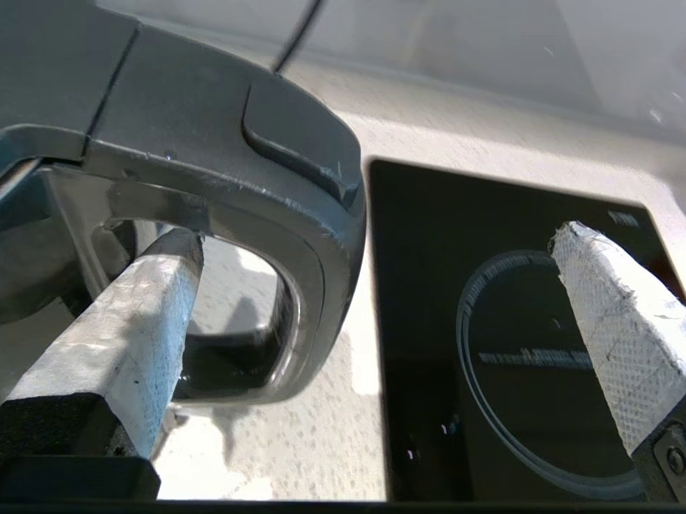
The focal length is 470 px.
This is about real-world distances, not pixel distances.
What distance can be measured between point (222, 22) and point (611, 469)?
0.451m

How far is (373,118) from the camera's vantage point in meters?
0.434

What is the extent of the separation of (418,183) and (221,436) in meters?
0.266

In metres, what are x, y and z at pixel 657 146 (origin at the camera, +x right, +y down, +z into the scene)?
(0.350, -0.124, 0.517)

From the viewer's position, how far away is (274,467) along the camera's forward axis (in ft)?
0.880

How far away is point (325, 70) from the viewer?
1.343 ft

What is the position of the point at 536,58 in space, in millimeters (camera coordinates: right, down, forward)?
(174, -180, 418)

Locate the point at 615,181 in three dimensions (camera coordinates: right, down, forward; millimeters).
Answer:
(301, -84, 512)

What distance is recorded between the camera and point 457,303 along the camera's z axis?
363 millimetres

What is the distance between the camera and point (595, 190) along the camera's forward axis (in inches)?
19.44

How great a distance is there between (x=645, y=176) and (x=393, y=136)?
0.313 m

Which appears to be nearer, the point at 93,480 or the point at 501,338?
the point at 93,480

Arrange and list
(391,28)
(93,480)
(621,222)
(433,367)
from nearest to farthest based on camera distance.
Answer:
(93,480), (433,367), (391,28), (621,222)

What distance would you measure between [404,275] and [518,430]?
13.7 centimetres

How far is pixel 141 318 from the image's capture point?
0.086 metres

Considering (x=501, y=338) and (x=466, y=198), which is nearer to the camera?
(x=501, y=338)

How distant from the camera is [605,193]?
49.6cm

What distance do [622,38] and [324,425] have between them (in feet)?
1.353

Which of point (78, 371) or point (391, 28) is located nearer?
point (78, 371)

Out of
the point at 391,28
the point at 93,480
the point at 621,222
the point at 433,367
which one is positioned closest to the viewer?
the point at 93,480

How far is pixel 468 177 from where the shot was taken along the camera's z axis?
1.445 ft

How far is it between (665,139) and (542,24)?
23.3 centimetres

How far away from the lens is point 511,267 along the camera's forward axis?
1.309ft
